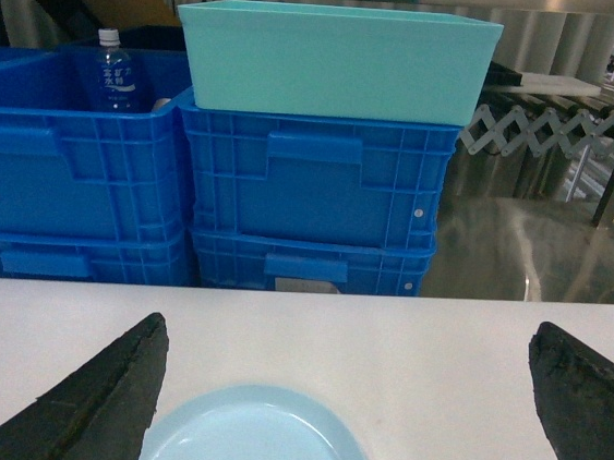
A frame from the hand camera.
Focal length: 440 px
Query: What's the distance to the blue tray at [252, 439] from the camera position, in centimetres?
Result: 35.3 centimetres.
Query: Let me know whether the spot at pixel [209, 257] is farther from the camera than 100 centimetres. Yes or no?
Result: No.
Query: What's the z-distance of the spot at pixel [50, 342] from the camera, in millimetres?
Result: 446 millimetres.
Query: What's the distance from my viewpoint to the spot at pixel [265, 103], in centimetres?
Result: 46.2 centimetres.
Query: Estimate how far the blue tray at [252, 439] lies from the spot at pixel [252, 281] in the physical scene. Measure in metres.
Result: 0.250 metres.
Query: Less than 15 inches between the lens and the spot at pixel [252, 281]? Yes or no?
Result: No.
